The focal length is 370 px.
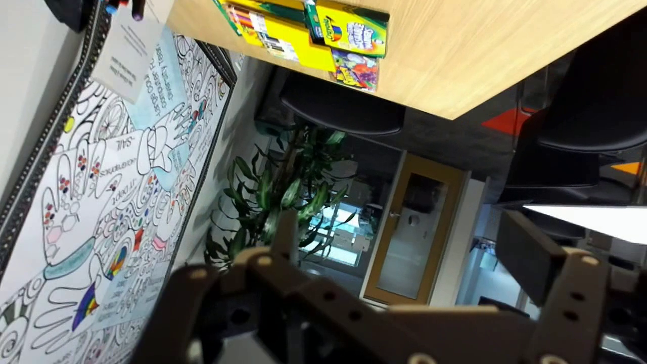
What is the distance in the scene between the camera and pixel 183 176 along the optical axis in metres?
1.713

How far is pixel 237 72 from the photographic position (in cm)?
202.8

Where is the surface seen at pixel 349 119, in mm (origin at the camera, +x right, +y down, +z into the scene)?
(81, -229, 1333)

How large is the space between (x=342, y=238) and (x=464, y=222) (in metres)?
1.659

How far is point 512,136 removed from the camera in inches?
126.91

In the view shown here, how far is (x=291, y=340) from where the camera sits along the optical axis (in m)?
0.097

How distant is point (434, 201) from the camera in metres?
4.985

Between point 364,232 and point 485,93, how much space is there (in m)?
4.472

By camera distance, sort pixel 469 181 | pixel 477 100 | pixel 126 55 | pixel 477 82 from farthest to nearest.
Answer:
pixel 469 181, pixel 477 100, pixel 477 82, pixel 126 55

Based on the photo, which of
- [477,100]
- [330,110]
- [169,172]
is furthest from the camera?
[169,172]

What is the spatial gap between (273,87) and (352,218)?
2872 mm

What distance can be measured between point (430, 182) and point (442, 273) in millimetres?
1221

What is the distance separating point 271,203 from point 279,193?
0.174 meters

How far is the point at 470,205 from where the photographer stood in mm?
4925

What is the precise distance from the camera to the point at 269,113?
109.99 inches

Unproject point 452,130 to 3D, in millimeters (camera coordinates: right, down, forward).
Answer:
(1225, -513, 3614)

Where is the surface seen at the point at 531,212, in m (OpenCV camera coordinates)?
(1.329, 0.187, 2.406)

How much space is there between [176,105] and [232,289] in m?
1.429

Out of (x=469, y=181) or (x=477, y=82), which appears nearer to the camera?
(x=477, y=82)

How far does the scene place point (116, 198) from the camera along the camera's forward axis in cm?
118.5

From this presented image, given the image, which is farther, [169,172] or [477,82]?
[169,172]

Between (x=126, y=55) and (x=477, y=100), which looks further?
(x=477, y=100)

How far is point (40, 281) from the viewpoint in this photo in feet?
3.154
